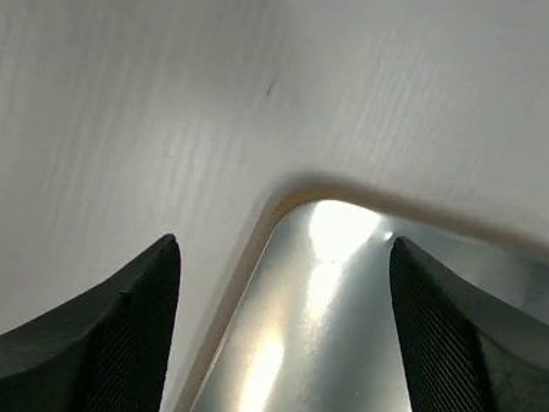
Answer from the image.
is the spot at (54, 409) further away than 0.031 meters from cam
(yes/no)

yes

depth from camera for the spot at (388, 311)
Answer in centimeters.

roughly 27.2 centimeters

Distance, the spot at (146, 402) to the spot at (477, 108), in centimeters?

roughly 18.0 centimeters

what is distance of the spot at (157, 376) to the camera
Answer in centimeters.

roughly 12.2 centimeters

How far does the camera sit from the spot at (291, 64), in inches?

roughly 8.2 inches

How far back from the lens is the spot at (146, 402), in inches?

roughly 4.4 inches

